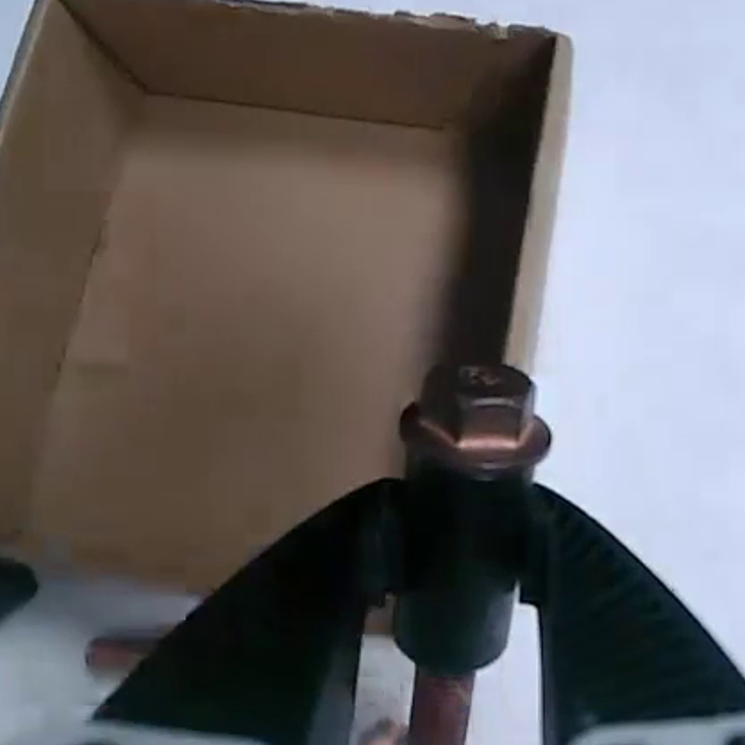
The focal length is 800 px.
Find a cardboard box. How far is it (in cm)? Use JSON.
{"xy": [247, 211], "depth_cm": 25.7}
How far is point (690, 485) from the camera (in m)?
0.225
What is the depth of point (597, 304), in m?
0.241
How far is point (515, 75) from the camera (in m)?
0.220
